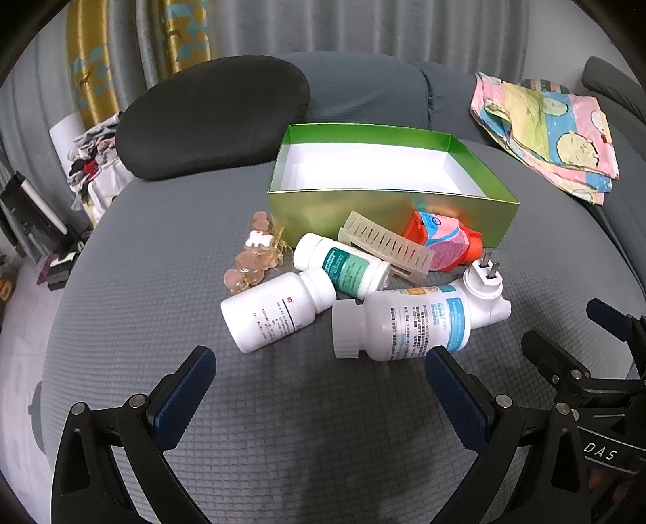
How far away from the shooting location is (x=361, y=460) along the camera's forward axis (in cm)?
13.1

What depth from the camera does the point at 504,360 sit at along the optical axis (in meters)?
0.165

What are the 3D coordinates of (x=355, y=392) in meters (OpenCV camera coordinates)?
(0.025, 0.084, 0.163)

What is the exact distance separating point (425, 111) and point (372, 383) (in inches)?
25.90

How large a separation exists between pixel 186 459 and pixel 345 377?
139mm

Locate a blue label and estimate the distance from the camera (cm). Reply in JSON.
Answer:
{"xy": [408, 319], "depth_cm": 14.8}

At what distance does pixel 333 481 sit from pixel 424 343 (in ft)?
0.364

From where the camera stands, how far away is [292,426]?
14.8 centimetres

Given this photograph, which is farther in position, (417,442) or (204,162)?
(204,162)

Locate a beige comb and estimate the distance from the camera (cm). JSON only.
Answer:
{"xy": [388, 246], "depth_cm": 19.9}

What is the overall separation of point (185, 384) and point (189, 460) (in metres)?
0.116

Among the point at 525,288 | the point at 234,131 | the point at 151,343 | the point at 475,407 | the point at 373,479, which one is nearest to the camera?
the point at 475,407

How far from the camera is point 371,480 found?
120 mm

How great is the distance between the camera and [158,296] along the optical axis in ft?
0.717

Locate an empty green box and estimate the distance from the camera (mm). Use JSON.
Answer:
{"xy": [388, 202], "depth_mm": 208}

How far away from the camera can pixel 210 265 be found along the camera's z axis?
0.245 metres

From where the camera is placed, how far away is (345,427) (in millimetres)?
146

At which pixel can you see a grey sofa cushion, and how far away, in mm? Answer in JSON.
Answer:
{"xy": [162, 323], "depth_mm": 200}

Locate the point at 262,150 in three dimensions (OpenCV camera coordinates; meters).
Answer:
(-0.096, -0.204, 0.363)

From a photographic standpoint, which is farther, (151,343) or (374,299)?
(151,343)

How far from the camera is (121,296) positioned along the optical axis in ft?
0.713
